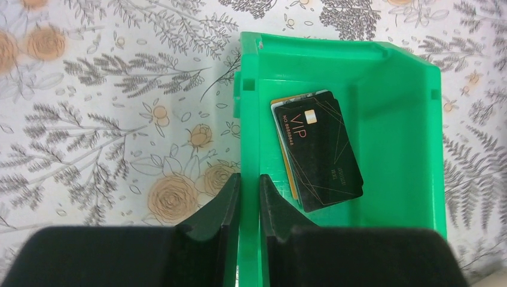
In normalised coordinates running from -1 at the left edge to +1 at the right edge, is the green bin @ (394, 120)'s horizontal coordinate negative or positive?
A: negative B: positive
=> B
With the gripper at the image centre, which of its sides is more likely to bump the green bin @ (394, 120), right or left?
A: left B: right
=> B
